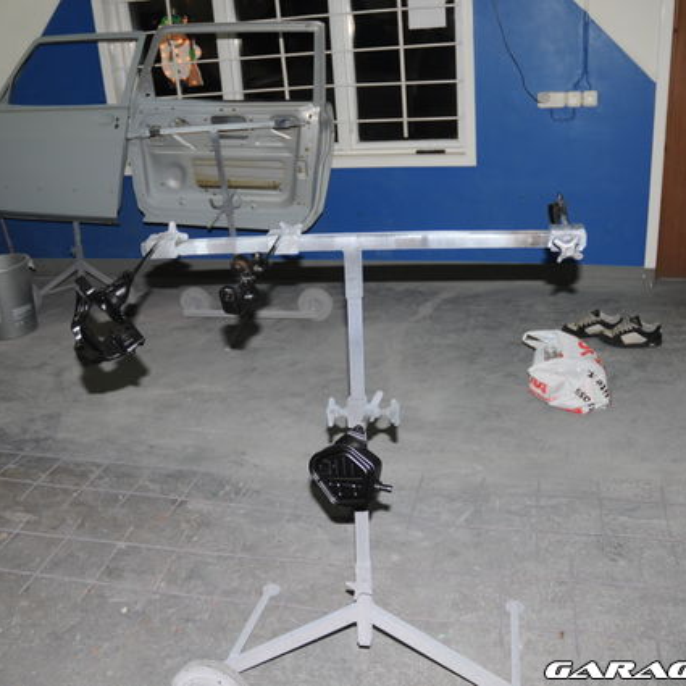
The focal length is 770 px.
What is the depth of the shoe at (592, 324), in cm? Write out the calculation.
Edges: (562, 326), (622, 320)
Physical size parallel to the image plane ≈ 29.5 cm
Size in the image = √((622 − 562)² + (326 − 320)²) = 60 px
Depth = focal length × physical size / size in the image = 770 × 29.5 / 60 = 378.6 cm
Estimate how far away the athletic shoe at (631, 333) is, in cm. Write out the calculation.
Edges: (603, 333), (662, 333)
Physical size parallel to the image plane ≈ 28.5 cm
Size in the image = 662 − 603 = 59 px
Depth = focal length × physical size / size in the image = 770 × 28.5 / 59 = 371.9 cm
